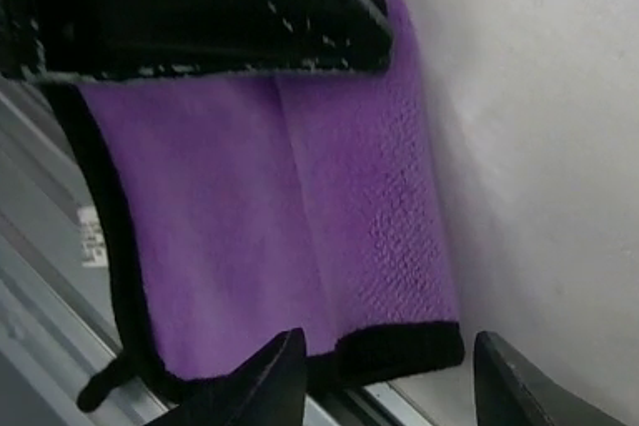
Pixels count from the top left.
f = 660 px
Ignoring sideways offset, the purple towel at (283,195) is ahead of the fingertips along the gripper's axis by 0.056 metres.
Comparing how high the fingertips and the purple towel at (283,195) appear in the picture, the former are lower.
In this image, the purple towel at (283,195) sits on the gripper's left.
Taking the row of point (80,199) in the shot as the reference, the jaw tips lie below it.
